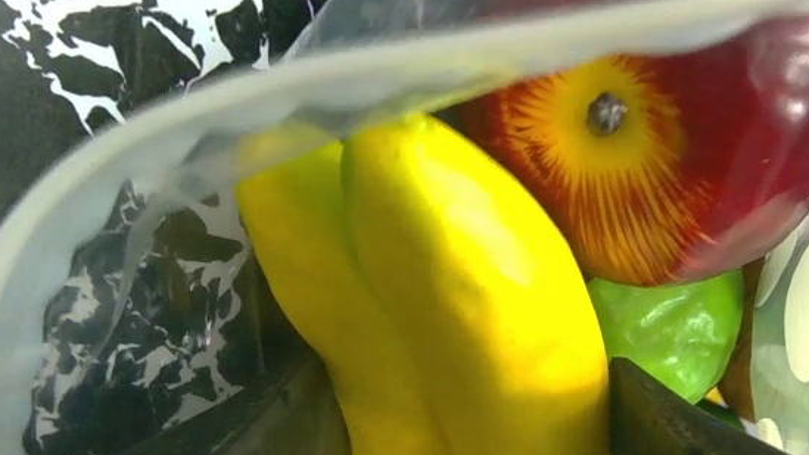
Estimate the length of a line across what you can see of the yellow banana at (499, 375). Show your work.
Physical size ≈ 3.5 cm
Edge pixels: (423, 391), (605, 354)
Size in pixels = √((605 - 423)² + (391 - 354)²) = 186 px
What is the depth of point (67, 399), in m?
0.113
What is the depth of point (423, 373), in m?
0.119
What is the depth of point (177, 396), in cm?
13.1
